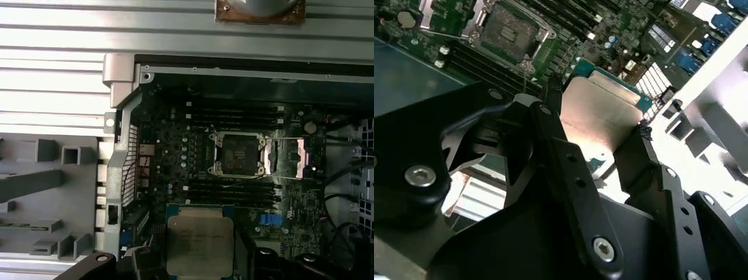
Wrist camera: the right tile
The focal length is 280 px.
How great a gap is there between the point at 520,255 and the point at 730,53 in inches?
8.65

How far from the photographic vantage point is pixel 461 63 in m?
0.370

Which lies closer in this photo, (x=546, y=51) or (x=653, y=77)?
(x=653, y=77)

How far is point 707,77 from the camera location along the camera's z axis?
21.6 centimetres

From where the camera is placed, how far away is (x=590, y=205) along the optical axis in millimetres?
72

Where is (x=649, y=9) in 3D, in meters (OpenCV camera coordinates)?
(0.106, -0.157, 0.324)

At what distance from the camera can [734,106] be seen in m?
0.408

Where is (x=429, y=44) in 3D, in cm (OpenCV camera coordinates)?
(-16.9, -12.4, 36.0)

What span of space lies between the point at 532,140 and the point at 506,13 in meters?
0.284

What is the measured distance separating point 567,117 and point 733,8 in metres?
0.186

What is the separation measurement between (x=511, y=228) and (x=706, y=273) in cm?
5.1

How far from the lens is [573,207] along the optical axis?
69 millimetres

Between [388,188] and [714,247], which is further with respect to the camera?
[714,247]

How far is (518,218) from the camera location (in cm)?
6.9

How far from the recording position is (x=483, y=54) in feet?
1.189

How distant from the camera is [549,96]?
12.7 centimetres

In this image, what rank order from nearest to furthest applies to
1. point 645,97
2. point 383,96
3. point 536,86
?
1. point 645,97
2. point 383,96
3. point 536,86

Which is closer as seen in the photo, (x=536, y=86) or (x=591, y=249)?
(x=591, y=249)

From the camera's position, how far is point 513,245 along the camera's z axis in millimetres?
63

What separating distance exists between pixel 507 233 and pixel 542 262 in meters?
0.010

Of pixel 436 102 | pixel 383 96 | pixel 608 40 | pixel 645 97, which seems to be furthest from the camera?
pixel 608 40

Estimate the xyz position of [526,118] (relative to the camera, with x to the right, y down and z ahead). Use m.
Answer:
(-0.013, -0.008, 0.109)
